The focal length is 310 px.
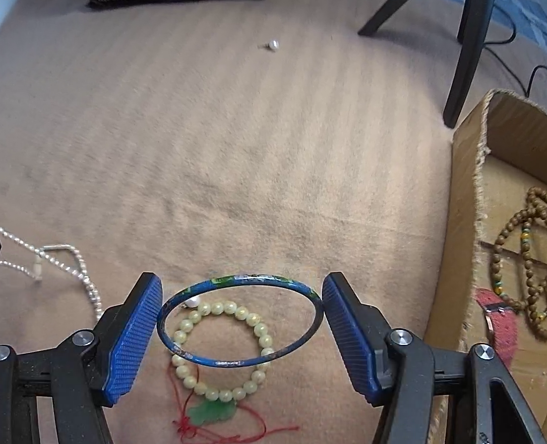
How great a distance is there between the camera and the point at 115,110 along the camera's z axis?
0.213m

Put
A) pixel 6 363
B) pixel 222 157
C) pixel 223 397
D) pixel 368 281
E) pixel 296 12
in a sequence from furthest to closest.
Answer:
pixel 296 12 > pixel 222 157 > pixel 368 281 > pixel 223 397 > pixel 6 363

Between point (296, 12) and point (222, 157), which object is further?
point (296, 12)

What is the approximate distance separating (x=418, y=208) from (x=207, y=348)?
0.159m

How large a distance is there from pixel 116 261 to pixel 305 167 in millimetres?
138

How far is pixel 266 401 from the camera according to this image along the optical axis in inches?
6.04

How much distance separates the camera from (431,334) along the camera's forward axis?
0.151 m

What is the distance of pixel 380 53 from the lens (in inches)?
9.20

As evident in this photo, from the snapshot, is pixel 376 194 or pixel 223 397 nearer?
pixel 223 397

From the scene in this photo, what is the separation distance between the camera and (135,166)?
198 mm

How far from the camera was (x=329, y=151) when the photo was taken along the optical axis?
0.661 feet

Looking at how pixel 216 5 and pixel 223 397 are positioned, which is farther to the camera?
pixel 216 5

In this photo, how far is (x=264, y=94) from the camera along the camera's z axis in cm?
21.6

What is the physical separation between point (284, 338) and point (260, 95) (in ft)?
0.558

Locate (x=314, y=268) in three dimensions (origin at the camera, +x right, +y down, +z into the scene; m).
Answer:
(0.024, 0.028, 0.178)

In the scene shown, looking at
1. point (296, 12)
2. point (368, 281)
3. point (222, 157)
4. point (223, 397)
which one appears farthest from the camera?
point (296, 12)

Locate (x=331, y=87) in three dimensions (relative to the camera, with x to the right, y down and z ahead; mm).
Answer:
(47, -103, 219)

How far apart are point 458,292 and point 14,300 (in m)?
0.291

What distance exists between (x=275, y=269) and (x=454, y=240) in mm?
109

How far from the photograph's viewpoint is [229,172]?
196 millimetres

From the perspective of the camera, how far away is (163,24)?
24.7 cm

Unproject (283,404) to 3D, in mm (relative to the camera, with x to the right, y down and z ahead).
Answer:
(8, 105, 153)

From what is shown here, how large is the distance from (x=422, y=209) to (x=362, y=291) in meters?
0.070
